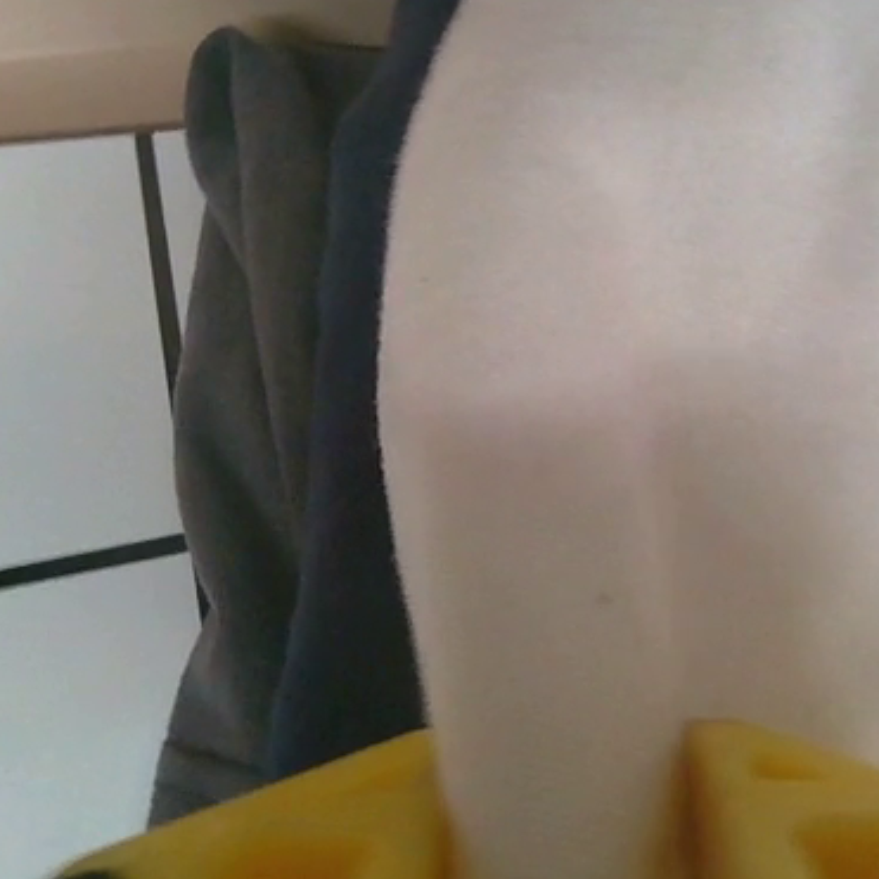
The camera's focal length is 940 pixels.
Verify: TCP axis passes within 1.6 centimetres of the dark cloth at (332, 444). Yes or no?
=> no
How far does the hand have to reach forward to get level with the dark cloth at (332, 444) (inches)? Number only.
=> 1.5
